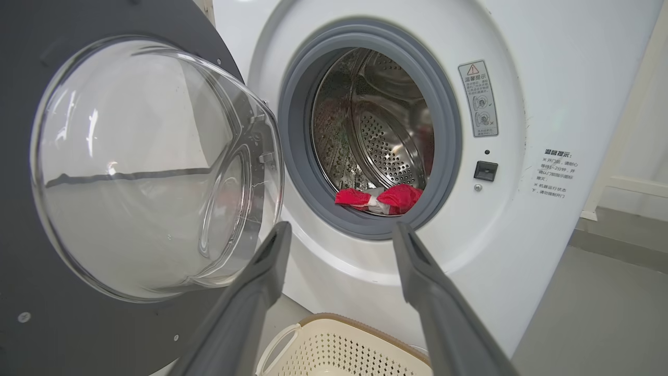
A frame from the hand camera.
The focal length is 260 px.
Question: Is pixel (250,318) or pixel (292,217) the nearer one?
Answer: Should be pixel (250,318).

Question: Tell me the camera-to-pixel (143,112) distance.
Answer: It's about 24.5 cm away.

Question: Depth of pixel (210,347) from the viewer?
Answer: It's roughly 6.0 cm from the lens.

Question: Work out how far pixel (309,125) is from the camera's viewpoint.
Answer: Estimated at 55.9 cm.

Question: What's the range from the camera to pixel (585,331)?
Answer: 63.7 cm.

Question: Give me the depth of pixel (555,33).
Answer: Looks like 21.7 cm.

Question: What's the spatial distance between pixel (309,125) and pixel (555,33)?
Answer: They're about 42.5 cm apart.

